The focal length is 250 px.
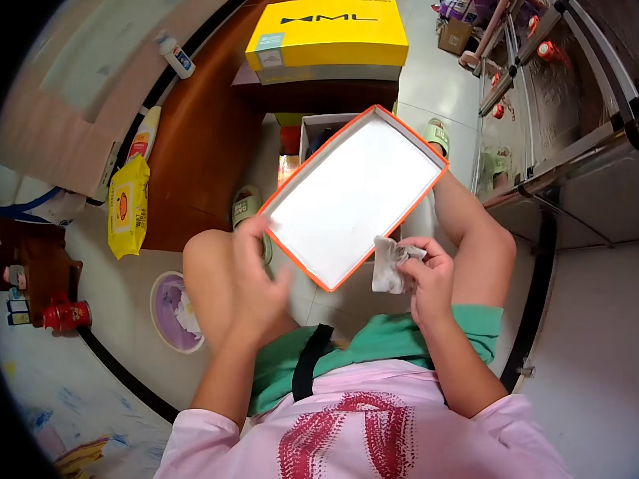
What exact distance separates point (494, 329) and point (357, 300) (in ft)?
1.481

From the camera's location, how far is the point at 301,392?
30.8 centimetres

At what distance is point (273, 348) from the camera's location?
0.359 m

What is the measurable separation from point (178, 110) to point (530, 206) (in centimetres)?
113.9

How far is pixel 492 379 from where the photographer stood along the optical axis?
0.752 feet

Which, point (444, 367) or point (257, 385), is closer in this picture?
point (444, 367)

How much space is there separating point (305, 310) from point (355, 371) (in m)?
0.476

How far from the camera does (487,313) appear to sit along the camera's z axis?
0.338m

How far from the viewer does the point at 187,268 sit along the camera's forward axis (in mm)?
347

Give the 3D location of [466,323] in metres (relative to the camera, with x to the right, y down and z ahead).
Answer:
(0.234, 0.139, 0.330)

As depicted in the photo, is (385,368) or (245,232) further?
(385,368)

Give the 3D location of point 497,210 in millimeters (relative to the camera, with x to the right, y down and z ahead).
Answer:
(681, -116, 763)

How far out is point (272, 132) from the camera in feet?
2.833

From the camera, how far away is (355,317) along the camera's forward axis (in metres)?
0.750

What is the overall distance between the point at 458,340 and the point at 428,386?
0.107 metres

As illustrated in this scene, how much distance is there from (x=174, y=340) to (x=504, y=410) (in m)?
0.760

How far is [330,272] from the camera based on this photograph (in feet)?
1.224

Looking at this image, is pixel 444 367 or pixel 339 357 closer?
pixel 444 367

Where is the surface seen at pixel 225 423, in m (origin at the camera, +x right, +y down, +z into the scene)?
(-0.135, 0.240, 0.241)

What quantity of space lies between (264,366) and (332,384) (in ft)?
0.345

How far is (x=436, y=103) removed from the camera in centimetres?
82.3
